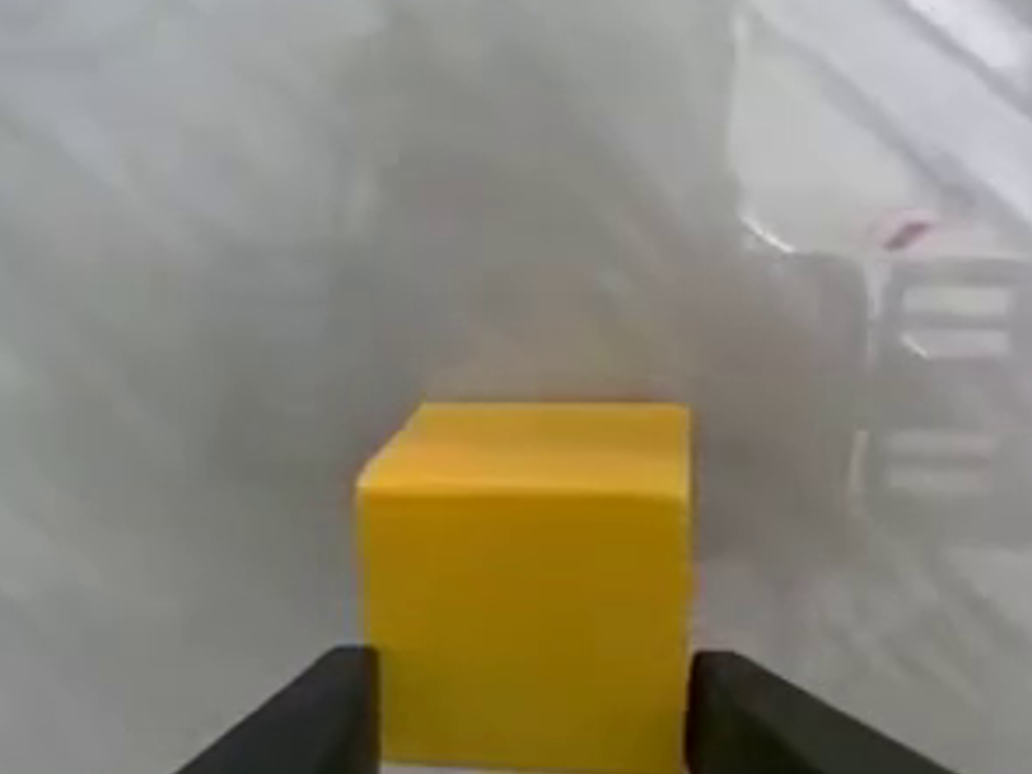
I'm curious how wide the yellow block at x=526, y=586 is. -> about 1.2 inches
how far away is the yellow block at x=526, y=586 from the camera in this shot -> about 4.1 inches
